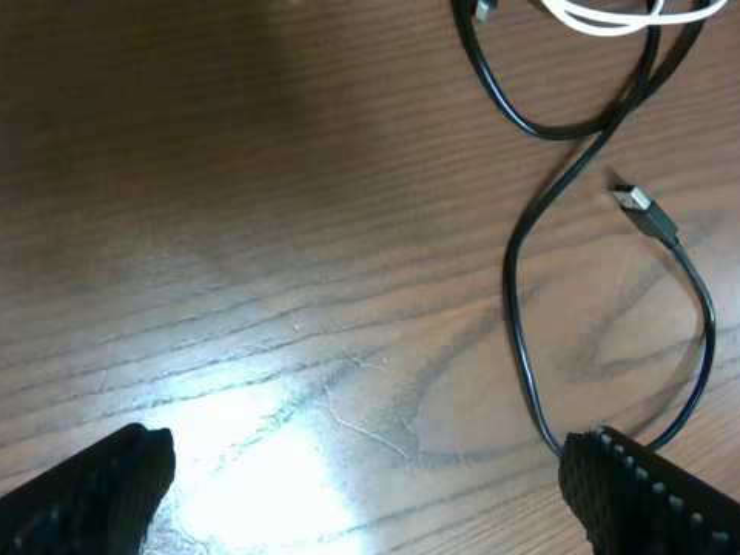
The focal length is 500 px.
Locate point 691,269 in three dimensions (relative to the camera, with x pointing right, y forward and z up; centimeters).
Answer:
(15.9, 24.6, 0.4)

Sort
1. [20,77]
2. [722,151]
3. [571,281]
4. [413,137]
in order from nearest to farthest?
1. [20,77]
2. [413,137]
3. [571,281]
4. [722,151]

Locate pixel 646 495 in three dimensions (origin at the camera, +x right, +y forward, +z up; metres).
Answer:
(0.042, 0.075, -0.033)

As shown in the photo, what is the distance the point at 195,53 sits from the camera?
16.2cm

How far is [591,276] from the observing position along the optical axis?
22.9cm

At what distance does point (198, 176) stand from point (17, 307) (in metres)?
0.07

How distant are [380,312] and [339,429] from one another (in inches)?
1.92

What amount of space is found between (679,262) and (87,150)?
26.1cm

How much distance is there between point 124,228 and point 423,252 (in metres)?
0.11

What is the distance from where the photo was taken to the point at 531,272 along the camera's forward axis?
21.8cm

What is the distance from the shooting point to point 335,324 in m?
0.19

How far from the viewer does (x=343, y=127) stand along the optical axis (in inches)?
7.14

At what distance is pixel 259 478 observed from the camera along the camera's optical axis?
18.9 centimetres

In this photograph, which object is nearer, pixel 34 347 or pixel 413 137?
pixel 34 347

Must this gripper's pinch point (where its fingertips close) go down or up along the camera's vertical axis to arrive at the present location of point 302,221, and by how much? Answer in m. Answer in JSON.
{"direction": "up", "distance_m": 0.054}

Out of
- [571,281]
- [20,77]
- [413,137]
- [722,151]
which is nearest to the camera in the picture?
[20,77]

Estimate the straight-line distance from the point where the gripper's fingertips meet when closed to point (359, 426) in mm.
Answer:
108

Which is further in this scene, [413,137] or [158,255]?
[413,137]

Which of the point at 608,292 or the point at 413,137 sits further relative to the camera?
the point at 608,292

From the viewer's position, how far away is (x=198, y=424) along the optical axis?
178 millimetres

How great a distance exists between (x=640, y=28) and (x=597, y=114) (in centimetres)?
4.4

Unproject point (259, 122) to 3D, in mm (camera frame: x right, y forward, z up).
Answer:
(-38, 171, 53)

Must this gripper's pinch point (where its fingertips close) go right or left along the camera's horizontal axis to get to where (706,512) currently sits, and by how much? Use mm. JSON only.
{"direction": "right", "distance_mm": 44}

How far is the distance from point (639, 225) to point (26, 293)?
9.76 inches

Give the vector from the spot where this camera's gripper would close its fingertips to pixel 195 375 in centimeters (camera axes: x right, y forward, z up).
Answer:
(-6.1, 8.0, 0.0)

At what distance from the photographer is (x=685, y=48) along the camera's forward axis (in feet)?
0.75

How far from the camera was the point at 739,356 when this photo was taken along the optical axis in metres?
0.27
